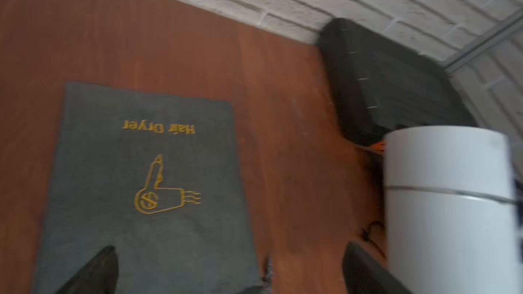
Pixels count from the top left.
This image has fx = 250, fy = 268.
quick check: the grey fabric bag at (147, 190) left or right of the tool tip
Left
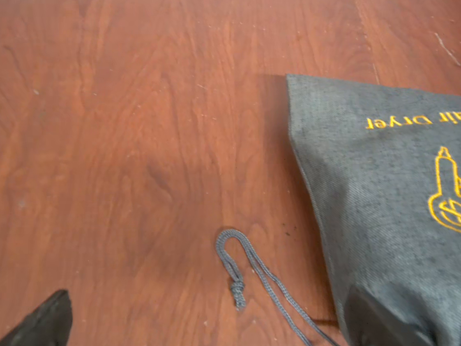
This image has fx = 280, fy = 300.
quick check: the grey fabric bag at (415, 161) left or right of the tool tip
Right
